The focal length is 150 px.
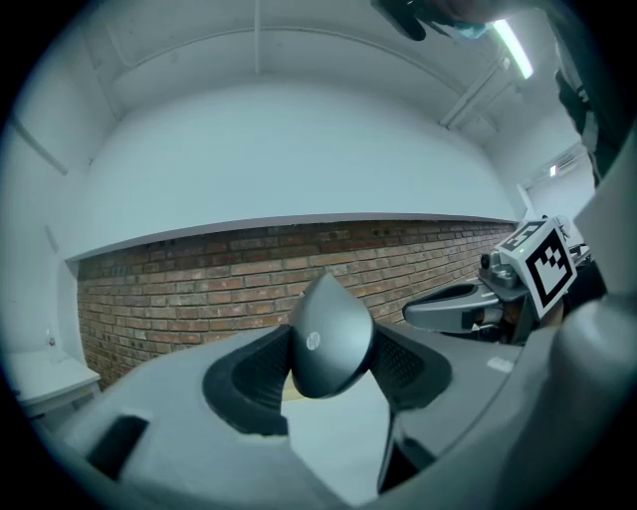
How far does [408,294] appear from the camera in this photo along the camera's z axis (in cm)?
75.7

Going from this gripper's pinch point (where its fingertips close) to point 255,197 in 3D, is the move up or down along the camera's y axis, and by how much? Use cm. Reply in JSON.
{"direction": "up", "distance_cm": 28.0}

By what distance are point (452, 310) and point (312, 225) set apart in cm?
67.1

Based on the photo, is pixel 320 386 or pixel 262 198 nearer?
pixel 320 386

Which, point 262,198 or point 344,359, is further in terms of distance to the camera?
point 262,198

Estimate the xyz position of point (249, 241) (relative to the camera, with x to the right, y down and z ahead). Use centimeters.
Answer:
(-33.7, -5.4, 65.8)

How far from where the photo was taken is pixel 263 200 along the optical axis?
0.57 metres

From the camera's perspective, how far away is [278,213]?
56.7cm

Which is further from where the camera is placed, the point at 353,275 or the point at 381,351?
the point at 353,275

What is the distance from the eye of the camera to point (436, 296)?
0.15 m

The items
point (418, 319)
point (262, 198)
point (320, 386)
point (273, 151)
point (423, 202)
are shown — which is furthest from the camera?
point (423, 202)

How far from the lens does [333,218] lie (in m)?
0.68

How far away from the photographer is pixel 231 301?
585mm

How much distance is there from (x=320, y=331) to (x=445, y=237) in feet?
4.13

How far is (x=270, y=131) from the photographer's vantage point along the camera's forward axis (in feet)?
2.18

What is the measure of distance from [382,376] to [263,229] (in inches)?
28.09

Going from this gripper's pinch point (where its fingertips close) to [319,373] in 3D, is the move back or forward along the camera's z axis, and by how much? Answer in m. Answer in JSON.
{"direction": "back", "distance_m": 0.047}

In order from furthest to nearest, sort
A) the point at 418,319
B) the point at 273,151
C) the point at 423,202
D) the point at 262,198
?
the point at 423,202, the point at 273,151, the point at 262,198, the point at 418,319

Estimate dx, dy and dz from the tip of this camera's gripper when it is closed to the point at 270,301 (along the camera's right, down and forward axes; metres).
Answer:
(-0.233, 0.157, 0.509)

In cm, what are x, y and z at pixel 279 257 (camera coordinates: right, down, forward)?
(-19.4, 2.0, 66.9)

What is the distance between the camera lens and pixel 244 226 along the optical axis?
59.9cm

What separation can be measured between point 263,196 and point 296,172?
189 millimetres

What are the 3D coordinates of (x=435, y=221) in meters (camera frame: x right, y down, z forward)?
(0.828, -0.230, 0.935)

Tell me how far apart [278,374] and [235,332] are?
66.3 centimetres

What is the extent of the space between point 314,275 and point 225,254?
42.3 cm

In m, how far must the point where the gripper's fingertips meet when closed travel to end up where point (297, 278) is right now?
0.57

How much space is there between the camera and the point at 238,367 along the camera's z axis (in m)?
0.04
